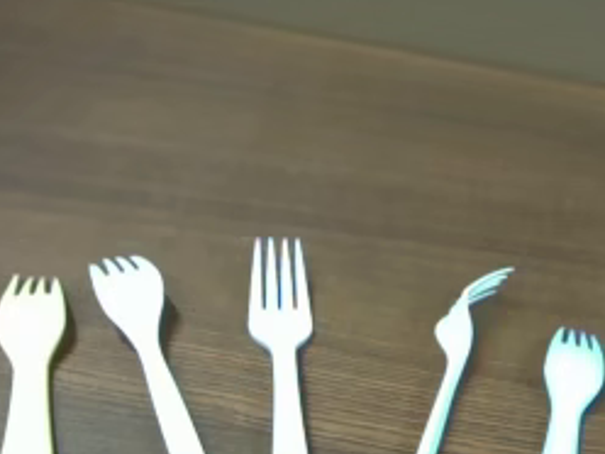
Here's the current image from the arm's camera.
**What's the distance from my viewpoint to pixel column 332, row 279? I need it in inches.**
15.0

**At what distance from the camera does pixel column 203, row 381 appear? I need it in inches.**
12.7

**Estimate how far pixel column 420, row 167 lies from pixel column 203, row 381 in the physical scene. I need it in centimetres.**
20.9

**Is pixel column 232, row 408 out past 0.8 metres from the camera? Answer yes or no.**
No.

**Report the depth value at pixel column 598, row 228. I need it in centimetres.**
43.2

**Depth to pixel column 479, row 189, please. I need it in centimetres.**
45.5

